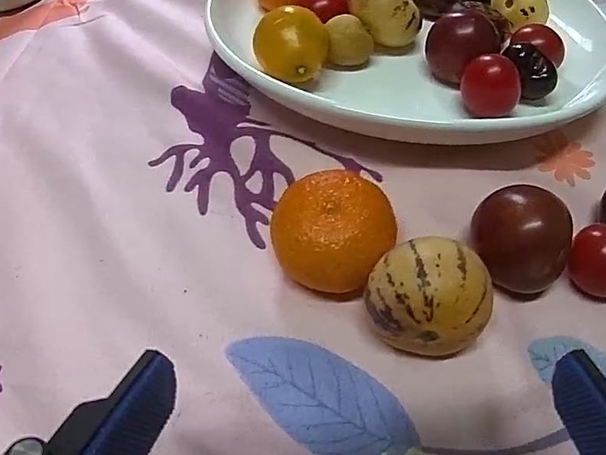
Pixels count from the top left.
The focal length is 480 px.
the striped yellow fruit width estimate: 1.6 inches.
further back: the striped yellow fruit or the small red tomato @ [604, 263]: The small red tomato.
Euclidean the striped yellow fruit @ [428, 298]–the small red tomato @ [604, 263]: 3.1 inches.
